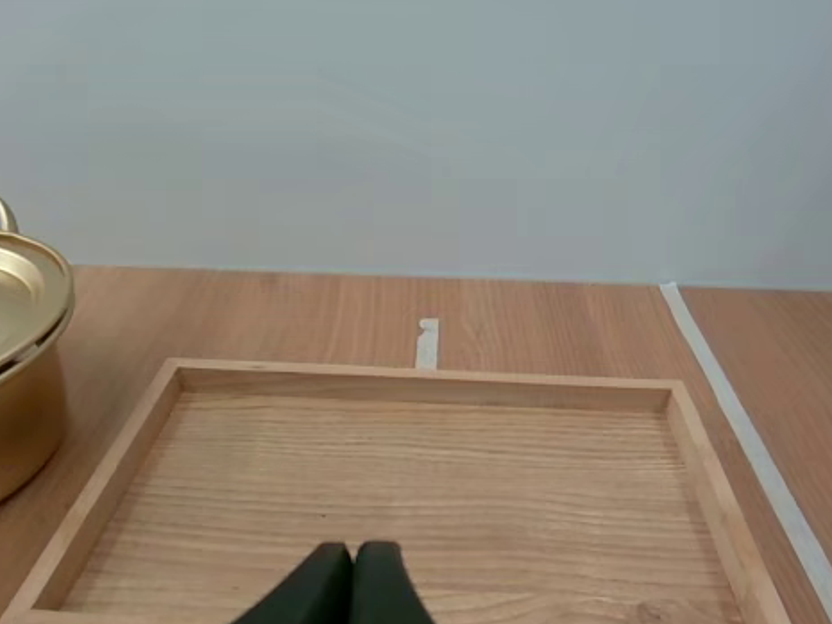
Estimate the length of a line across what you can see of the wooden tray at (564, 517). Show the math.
Actual size: about 26.0 cm
Edges: (66, 517), (756, 548)
Size in pixels = sqrt((756 - 66)^2 + (548 - 517)^2) = 691 px
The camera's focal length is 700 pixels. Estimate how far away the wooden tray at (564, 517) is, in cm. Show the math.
Distance from the camera = focal length * actual size / size in pixels = 700 * 26.0 / 691 = 26.3 cm
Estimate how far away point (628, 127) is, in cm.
41.8
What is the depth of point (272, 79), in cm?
40.7
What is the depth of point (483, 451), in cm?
32.0
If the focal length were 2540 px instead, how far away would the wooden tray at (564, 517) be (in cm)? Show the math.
Distance from the camera = focal length * actual size / size in pixels = 2540 * 26.0 / 691 = 95.6 cm
